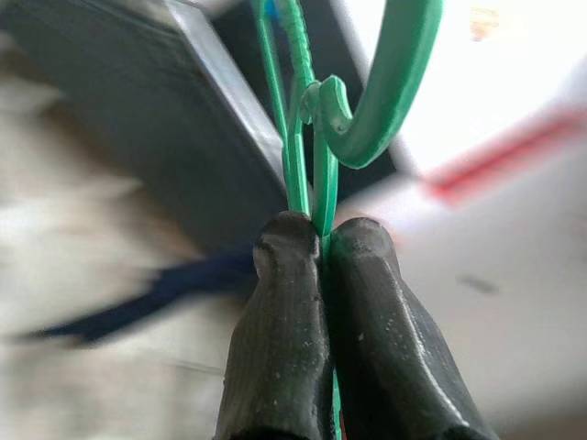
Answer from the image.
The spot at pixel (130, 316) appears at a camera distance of 88 centimetres.
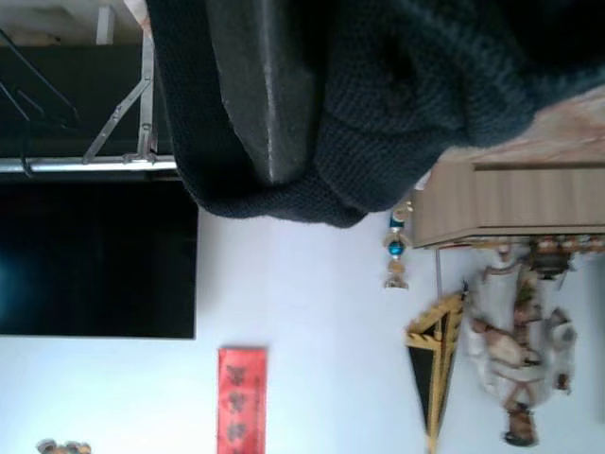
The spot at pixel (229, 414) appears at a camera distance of 152 centimetres.
